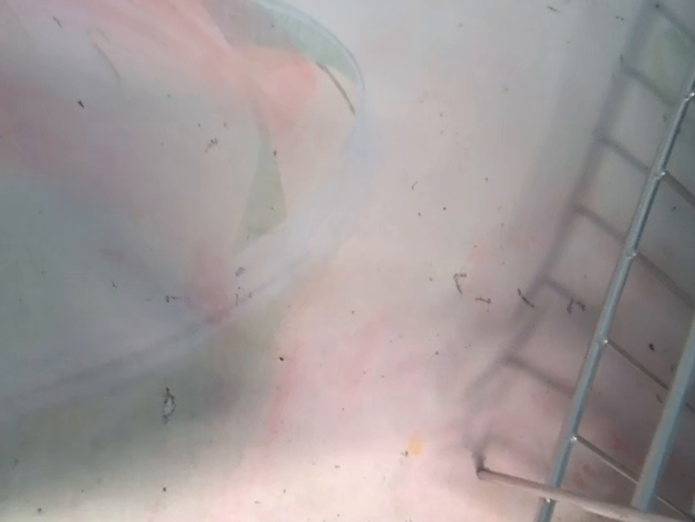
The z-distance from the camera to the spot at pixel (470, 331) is 0.18 meters.
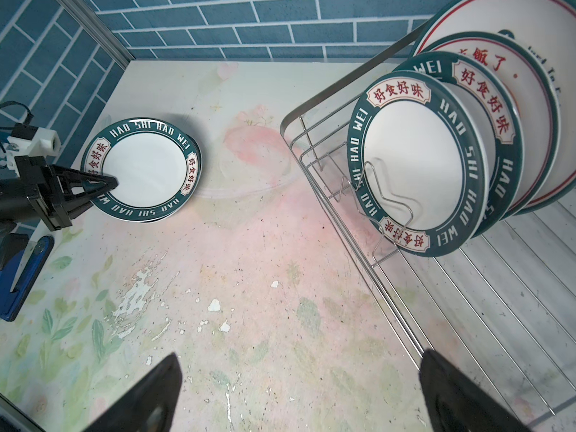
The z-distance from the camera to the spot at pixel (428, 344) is 0.28 meters.
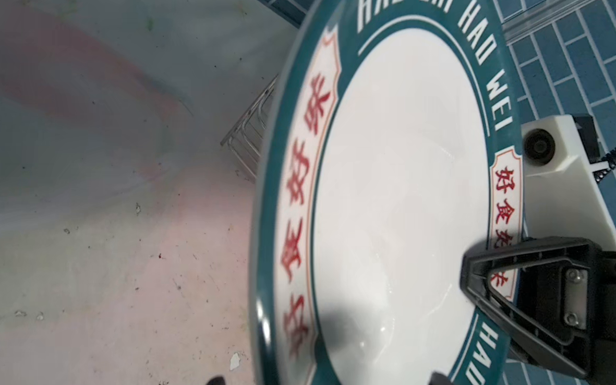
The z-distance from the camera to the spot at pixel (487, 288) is 0.17 meters.
